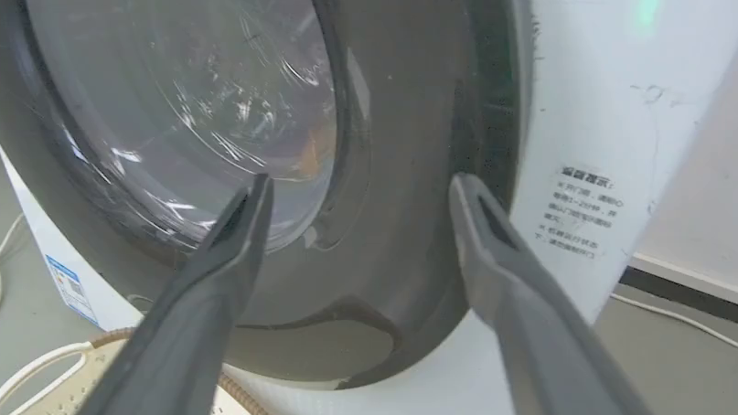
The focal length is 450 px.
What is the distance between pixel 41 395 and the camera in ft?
1.511

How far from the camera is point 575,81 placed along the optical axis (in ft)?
0.618

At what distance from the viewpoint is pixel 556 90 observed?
19.4 cm

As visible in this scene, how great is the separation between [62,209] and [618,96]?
1.503ft

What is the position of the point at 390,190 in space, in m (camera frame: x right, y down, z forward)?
(0.010, -0.008, 0.212)

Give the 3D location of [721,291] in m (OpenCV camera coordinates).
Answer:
(0.586, 0.139, 0.767)

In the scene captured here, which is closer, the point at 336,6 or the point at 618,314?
the point at 336,6

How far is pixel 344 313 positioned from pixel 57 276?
54.9 centimetres

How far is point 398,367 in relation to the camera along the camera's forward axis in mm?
266

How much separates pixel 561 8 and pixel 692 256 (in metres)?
0.766

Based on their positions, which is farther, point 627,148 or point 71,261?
point 71,261

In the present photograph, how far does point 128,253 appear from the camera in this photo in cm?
39.4

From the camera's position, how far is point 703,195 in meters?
0.705

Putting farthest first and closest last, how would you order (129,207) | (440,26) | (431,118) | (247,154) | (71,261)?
(71,261)
(129,207)
(247,154)
(431,118)
(440,26)

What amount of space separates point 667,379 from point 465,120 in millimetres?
738

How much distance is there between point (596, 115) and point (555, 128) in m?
0.018

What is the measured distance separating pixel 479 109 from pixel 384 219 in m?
0.078

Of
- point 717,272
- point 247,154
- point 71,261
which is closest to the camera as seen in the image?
point 247,154

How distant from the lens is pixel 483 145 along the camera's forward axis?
0.572ft

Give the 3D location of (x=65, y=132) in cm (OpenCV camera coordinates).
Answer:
(-27.6, -6.8, 38.6)

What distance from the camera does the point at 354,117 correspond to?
0.208 metres

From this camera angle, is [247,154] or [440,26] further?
[247,154]

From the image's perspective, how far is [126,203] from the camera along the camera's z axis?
398 millimetres
